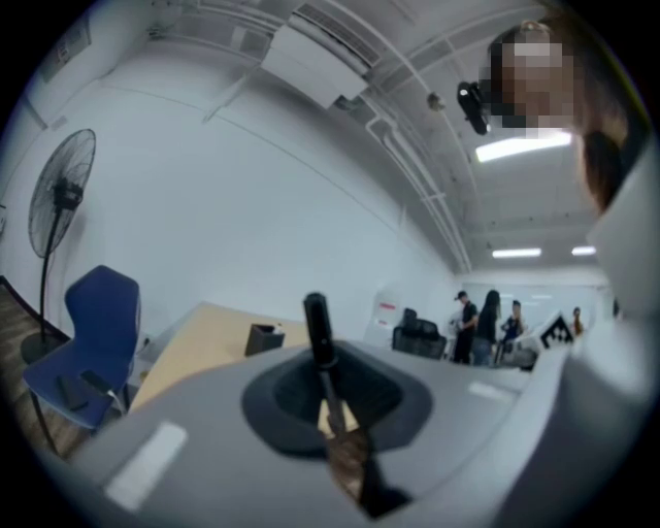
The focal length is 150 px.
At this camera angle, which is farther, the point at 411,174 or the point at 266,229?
the point at 411,174

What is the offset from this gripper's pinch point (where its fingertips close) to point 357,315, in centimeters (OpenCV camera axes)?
(27.3, 50.3, 151.0)

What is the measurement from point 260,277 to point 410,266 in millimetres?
2242

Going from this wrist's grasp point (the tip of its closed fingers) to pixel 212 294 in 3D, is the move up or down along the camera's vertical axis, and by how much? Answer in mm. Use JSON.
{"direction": "down", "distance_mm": 147}

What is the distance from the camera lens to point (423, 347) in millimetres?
1150

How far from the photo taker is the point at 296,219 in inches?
48.23

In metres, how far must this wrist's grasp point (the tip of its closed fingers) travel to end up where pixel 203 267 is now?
1.093

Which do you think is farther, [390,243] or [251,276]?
[390,243]

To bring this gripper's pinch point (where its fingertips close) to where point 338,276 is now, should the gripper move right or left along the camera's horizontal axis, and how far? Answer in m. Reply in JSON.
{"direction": "right", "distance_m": 0.063}

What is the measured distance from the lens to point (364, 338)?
1670 mm

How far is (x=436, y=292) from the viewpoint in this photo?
3238mm

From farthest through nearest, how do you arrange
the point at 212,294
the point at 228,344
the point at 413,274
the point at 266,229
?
the point at 413,274 > the point at 266,229 > the point at 212,294 > the point at 228,344

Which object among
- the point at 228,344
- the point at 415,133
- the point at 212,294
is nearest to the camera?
the point at 228,344

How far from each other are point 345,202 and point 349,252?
0.521m

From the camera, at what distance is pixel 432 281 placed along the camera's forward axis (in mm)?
3032

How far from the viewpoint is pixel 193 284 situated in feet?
2.584

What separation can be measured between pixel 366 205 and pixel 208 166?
1.570 meters

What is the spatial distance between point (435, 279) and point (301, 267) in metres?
3.290

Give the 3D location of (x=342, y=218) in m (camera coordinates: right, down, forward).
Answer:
(0.116, -0.457, 1.517)

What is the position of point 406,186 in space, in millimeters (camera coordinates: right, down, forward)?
(1340, -1380, 2438)

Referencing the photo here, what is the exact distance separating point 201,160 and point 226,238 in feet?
2.001

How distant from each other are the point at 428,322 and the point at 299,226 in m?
1.414

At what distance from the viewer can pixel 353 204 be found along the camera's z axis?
5.289 feet

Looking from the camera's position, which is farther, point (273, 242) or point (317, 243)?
point (317, 243)

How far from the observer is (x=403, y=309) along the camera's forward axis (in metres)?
2.221

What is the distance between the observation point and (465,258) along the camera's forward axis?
10.829ft

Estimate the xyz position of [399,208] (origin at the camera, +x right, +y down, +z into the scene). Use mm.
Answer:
(1058, -853, 2226)
